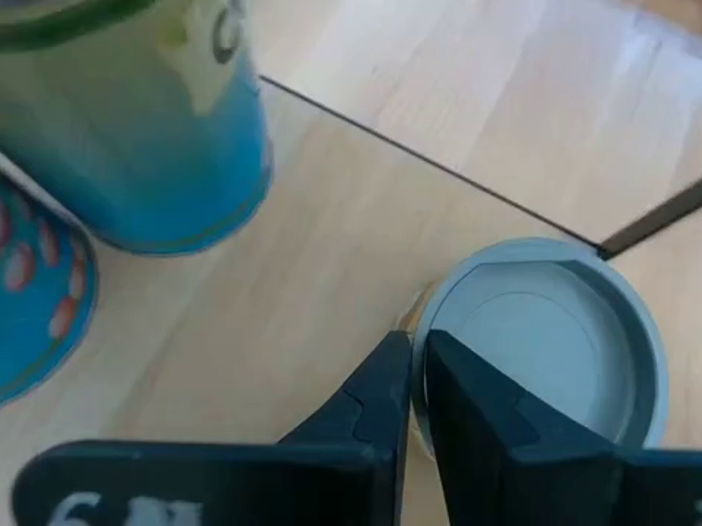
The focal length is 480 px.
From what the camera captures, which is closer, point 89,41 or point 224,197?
point 89,41

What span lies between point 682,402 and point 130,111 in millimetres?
225

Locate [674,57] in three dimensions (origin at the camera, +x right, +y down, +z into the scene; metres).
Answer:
(0.178, -0.113, 0.251)

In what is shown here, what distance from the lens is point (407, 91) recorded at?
0.231 meters

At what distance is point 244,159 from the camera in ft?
0.433

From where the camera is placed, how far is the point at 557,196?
219 millimetres

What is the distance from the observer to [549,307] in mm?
120

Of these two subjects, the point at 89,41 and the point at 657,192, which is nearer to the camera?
the point at 89,41

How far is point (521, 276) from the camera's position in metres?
0.119

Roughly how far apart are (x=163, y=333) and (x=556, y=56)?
23.3cm

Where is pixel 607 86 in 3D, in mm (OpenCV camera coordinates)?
(134, -92, 241)

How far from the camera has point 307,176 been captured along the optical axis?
165 millimetres

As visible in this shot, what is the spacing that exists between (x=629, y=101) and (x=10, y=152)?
0.863 ft

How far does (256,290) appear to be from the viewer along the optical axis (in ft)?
0.498

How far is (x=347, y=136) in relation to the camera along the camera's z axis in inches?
6.73

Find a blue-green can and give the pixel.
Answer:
(133,117)

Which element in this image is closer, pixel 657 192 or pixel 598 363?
pixel 598 363

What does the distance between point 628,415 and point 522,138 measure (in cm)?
14.9

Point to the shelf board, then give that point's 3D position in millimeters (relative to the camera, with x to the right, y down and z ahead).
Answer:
[265,294], at (-27, 10, 152)
